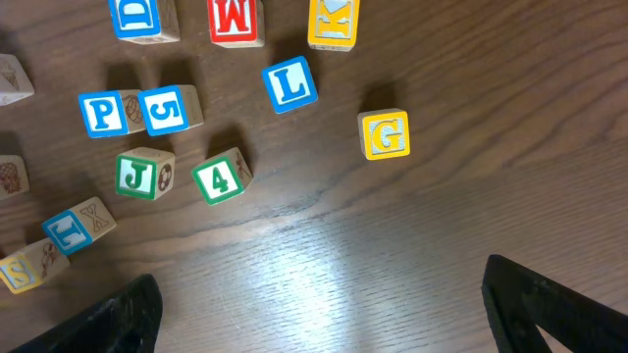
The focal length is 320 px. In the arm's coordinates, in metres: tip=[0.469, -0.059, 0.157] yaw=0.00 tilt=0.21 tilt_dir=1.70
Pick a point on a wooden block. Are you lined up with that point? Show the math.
Wooden block: at (79, 226)
Where the gripper would land: (317, 173)
Offset right in the image: about -0.181 m
Offset up in the image: about -0.037 m
Image right, in the arm's axes = (cos(yaw), sin(yaw)) = (cos(0.00), sin(0.00)) = (1.000, 0.000)
Image up, in the arm's axes = (-sin(yaw), cos(yaw)) = (0.000, 1.000)
Move = offset right * image right + offset up * image up = -0.181 * (1.000, 0.000) + (-0.037) * (0.000, 1.000) = (-0.181, -0.037) m
New position = tip + move = (0.469, -0.059) + (-0.181, -0.037) = (0.288, -0.096) m
Distance to move = sqrt((-0.181)^2 + (-0.037)^2) = 0.185 m
Lined up (within 0.02 m)? 0.185 >= 0.02, so no
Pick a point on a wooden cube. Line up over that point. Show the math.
Wooden cube: at (144, 168)
Where the gripper would land: (317, 173)
Offset right in the image: about -0.124 m
Offset up in the image: about 0.009 m
Image right, in the arm's axes = (cos(yaw), sin(yaw)) = (cos(0.00), sin(0.00)) = (1.000, 0.000)
Image up, in the arm's axes = (-sin(yaw), cos(yaw)) = (0.000, 1.000)
Move = offset right * image right + offset up * image up = -0.124 * (1.000, 0.000) + 0.009 * (0.000, 1.000) = (-0.124, 0.009) m
New position = tip + move = (0.469, -0.059) + (-0.124, 0.009) = (0.345, -0.050) m
Distance to move = sqrt((-0.124)^2 + 0.009^2) = 0.124 m
Lined up already (within 0.02 m)? 0.124 >= 0.02, so no
